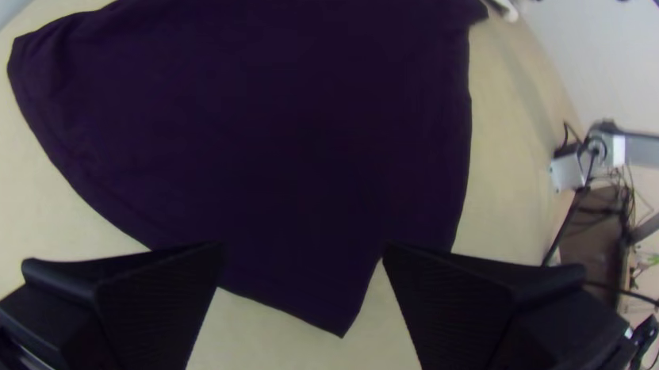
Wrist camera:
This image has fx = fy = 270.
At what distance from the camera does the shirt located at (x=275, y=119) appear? 22.0 centimeters, roughly.
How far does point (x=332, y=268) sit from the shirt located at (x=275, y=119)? Straight line: 13.3 centimeters.
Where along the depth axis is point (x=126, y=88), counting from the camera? It's about 18.2 centimeters away.
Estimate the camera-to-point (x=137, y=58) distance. 18.9 centimeters or so.
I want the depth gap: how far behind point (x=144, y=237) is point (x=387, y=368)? Point (x=387, y=368) sits 4.8 centimeters further back.
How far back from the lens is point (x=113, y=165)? It's about 17.1 centimeters away.
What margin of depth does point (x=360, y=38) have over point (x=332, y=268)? Around 4.0 centimeters deeper.
